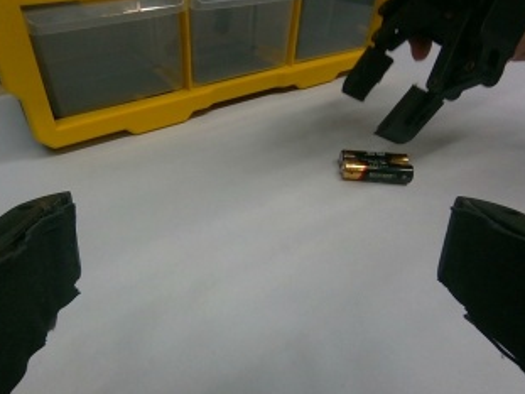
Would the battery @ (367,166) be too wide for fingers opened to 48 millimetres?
no
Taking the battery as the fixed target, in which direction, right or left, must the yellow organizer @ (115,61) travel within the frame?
right
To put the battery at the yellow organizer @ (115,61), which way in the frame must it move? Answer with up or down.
up
